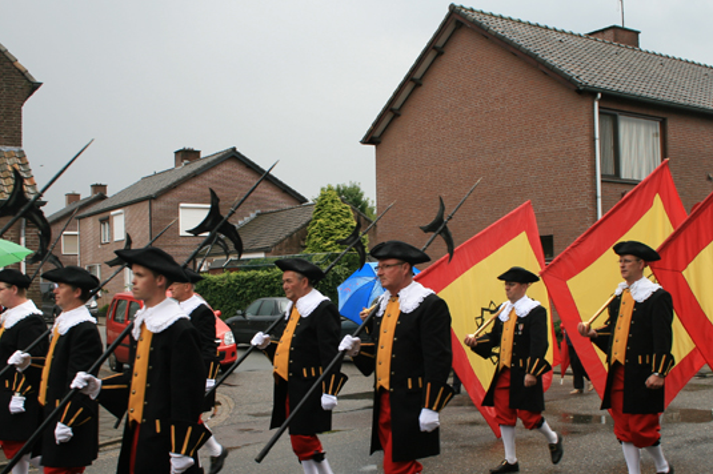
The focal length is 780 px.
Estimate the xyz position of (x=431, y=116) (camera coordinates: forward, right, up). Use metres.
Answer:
(25.01, 2.40, 3.85)

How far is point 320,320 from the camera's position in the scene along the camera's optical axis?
5.70 metres

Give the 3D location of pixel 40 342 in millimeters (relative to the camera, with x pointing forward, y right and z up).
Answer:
(5902, -2393, -805)

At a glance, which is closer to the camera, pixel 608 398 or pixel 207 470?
pixel 608 398

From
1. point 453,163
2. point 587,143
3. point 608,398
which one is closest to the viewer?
point 608,398

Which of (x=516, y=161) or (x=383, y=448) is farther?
(x=516, y=161)

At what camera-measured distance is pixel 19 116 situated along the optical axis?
52.6 ft

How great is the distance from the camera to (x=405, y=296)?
4.96m

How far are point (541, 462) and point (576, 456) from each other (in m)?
0.43

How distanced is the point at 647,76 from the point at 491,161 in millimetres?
5360

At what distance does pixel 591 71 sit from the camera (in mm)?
21657

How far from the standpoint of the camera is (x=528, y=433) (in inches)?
335

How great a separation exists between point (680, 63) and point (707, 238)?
893 inches

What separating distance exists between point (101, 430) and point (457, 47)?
1804 centimetres

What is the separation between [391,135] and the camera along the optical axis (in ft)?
86.8

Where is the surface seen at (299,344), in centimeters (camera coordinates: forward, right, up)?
(578, -43, -80)

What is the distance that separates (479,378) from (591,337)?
81.5 inches

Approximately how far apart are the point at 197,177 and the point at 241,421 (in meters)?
30.4

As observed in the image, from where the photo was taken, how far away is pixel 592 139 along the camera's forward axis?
20.1m

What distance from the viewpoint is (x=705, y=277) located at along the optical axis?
6.31m

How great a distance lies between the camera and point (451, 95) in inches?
959

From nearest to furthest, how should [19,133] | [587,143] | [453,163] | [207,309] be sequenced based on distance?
[207,309] → [19,133] → [587,143] → [453,163]

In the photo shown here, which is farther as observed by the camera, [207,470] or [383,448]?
[207,470]
